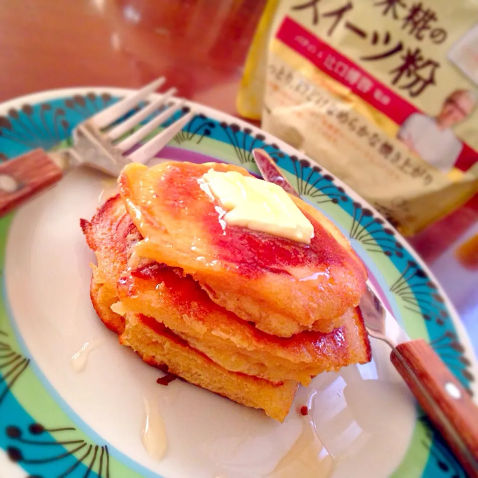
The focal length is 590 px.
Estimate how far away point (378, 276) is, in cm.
28.8
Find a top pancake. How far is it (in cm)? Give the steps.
Position in the image: (242, 253)
Edge pixels: (118, 181), (351, 306)
Apparent span = sqrt((351 - 118)^2 + (306 - 181)^2) = 264 px
Actual span ≈ 9.1 cm
Depth = focal length * actual span / apparent span = 590 * 9.1 / 264 = 20.3 cm
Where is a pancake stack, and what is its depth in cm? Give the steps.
Position in the image: (222, 289)
Edge pixels: (83, 219), (368, 361)
Apparent span = sqrt((368 - 83)^2 + (361 - 219)^2) = 318 px
Actual span ≈ 11.2 cm
Depth = focal length * actual span / apparent span = 590 * 11.2 / 318 = 20.8 cm
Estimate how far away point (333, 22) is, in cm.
35.6
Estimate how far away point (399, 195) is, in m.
0.370
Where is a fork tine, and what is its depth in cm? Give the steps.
Position in the image: (125, 104)
Edge pixels: (94, 125), (165, 78)
Apparent span = sqrt((165 - 94)^2 + (125 - 78)^2) = 85 px
Actual span ≈ 4.0 cm
Depth = focal length * actual span / apparent span = 590 * 4.0 / 85 = 27.8 cm
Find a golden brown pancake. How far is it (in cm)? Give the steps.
Position in the image: (235, 332)
Edge pixels: (118, 290), (369, 360)
Apparent span = sqrt((369 - 118)^2 + (360 - 290)^2) = 261 px
Actual span ≈ 9.0 cm
Depth = focal length * actual span / apparent span = 590 * 9.0 / 261 = 20.3 cm
